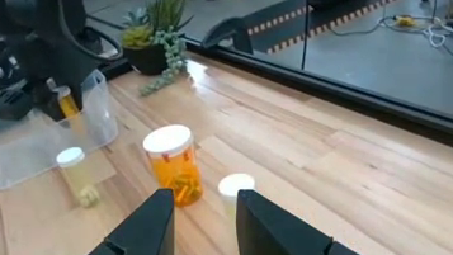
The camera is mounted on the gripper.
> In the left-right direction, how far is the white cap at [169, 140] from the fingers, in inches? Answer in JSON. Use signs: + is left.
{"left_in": 0.5}
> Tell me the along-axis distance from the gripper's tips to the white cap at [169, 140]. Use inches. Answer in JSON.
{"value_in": 10.1}
